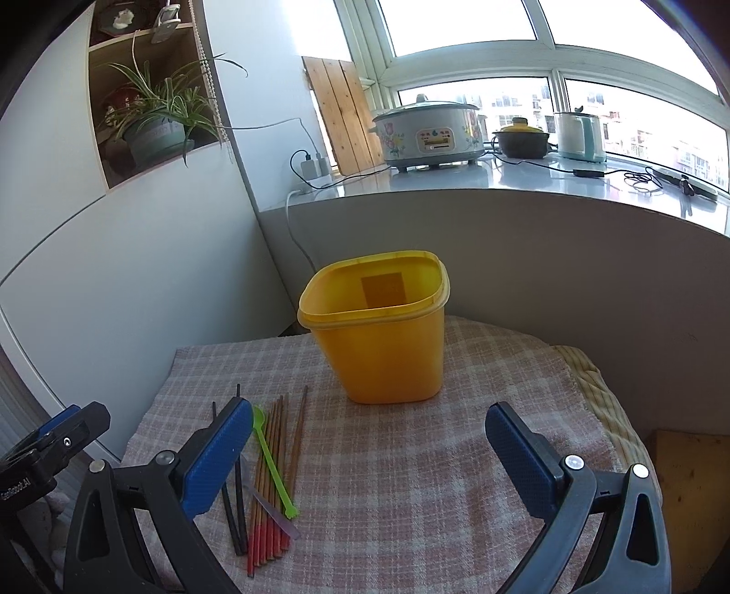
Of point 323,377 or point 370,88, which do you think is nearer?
point 323,377

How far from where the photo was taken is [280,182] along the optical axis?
629 millimetres

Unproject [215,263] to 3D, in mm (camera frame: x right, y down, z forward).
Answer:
(-337, -118, 547)

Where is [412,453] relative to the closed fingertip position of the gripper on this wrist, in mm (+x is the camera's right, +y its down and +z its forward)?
(44, 99, 127)

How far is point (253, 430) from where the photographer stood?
31.9 centimetres

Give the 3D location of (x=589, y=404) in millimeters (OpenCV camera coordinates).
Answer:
(241, 95, 225)

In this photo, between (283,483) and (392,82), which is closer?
(283,483)

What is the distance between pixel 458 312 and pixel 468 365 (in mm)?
145

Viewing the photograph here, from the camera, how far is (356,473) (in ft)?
0.826

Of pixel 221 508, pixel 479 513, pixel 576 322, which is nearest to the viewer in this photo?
pixel 479 513

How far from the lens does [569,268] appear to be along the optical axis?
30.9cm

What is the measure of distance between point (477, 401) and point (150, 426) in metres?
0.508

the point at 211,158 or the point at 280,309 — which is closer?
the point at 211,158

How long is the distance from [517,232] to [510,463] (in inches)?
13.35

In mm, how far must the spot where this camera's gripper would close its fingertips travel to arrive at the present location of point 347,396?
220

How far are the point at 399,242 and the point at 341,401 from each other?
267mm

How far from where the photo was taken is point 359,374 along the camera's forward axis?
0.930 ft

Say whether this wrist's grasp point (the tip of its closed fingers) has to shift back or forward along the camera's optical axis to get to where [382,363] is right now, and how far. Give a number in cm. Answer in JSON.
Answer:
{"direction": "forward", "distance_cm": 13.8}

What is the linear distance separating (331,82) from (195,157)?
526 millimetres

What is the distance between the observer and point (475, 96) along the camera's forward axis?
76.9 cm

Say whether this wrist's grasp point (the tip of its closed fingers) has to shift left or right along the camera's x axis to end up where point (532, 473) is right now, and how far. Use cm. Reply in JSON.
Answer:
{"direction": "right", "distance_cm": 4.8}

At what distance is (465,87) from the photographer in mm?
756

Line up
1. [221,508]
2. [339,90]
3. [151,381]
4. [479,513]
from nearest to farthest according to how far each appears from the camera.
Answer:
[479,513]
[221,508]
[151,381]
[339,90]

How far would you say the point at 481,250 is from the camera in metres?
0.377

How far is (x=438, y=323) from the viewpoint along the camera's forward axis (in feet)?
0.817

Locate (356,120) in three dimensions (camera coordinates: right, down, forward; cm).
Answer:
(-3.8, -66.5, 78.1)

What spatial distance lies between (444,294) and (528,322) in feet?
0.800
